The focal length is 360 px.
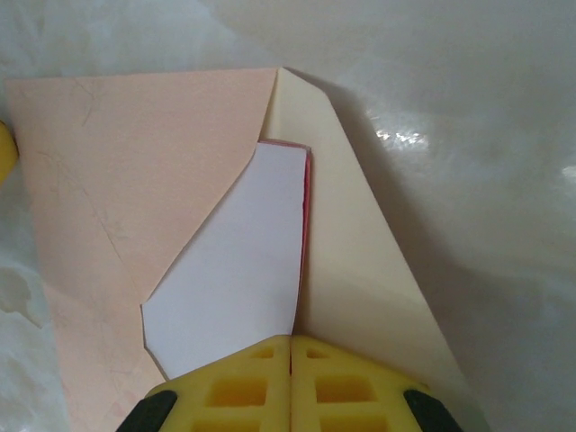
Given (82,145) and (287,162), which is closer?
(287,162)

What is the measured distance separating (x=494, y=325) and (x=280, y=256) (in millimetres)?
52

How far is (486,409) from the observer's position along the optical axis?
0.084m

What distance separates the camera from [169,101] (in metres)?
0.097

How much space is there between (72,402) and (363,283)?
0.168 m

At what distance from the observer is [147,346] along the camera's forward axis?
0.430 ft

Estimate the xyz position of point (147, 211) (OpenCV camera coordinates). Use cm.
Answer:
(-4.5, -0.3, 11.2)

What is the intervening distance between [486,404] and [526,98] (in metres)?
0.069

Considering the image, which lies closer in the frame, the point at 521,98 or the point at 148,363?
the point at 521,98

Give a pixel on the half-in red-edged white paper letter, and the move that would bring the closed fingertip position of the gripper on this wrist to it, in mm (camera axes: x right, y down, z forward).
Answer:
[234, 270], offset (-16, -21, 7)

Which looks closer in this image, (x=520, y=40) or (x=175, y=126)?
(x=520, y=40)

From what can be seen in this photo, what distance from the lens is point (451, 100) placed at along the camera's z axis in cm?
7.0

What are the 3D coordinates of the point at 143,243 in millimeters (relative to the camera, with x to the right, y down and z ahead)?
(-48, 8, 116)

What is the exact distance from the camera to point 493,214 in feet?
0.237

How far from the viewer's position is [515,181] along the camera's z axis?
0.069 meters

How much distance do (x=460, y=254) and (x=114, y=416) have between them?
161 mm

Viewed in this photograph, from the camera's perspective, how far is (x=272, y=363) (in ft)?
0.244

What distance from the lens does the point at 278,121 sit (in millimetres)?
85
